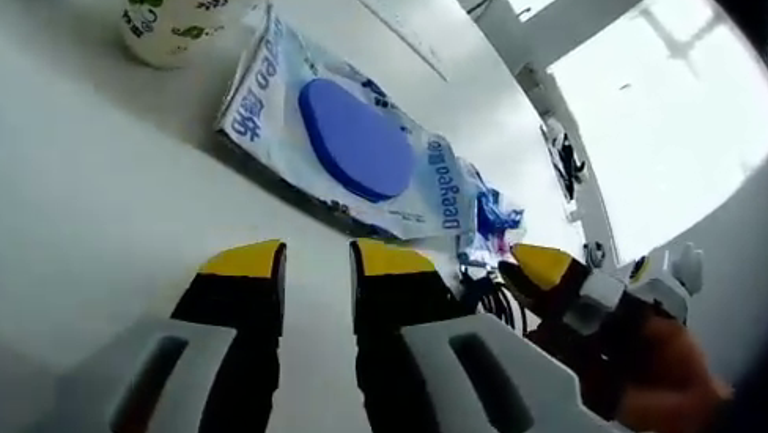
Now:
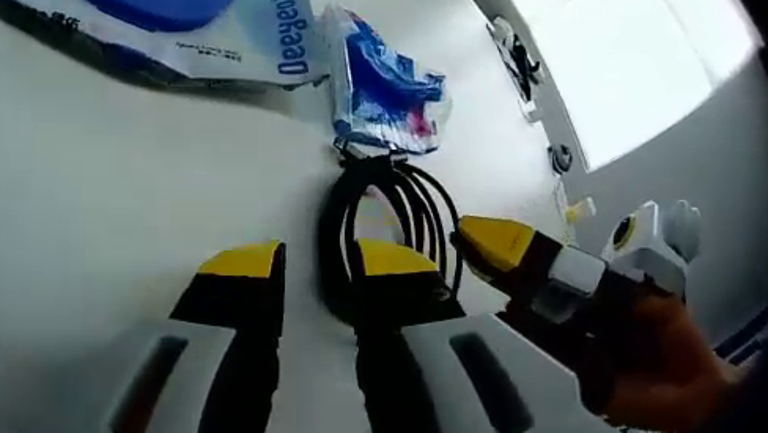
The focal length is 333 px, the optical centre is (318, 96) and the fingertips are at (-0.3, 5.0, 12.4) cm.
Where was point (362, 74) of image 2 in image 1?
[481, 220]
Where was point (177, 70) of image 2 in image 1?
[396, 235]
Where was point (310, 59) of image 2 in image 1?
[461, 217]
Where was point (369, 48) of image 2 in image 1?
[486, 199]
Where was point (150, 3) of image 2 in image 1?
[376, 183]
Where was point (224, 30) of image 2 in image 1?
[410, 196]
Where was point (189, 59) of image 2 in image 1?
[400, 225]
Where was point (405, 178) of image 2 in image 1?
[496, 291]
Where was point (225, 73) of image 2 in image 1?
[419, 233]
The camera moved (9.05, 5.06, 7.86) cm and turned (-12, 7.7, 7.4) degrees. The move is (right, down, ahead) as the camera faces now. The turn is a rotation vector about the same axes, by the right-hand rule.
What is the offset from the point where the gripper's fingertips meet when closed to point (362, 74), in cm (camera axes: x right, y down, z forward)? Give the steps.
Same point in image 1: (481, 220)
Lens distortion: too large to triangulate
Depth by eye ≈ 23.0 cm
Right of the camera = (x - centre x) × depth / focal length = (362 - 318) × 23.0 / 333 = 3.0 cm
Down from the camera = (y - centre y) × depth / focal length = (74 - 96) × 23.0 / 333 = -1.5 cm
Offset = (right, down, depth) - fingertips = (3.0, -1.5, 23.0) - (-0.3, 5.0, 12.4) = (3.3, -6.5, 10.6) cm
Between the fingers? no
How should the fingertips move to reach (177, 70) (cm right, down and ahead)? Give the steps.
Same point in image 1: (396, 235)
Lens distortion: too large to triangulate
Depth by eye ≈ 13.3 cm
Right of the camera ≈ -6.1 cm
Down from the camera ≈ -1.1 cm
Offset = (right, down, depth) - fingertips = (-6.1, -1.1, 13.3) - (-0.3, 5.0, 12.4) = (-5.8, -6.1, 0.9) cm
Between the fingers? no
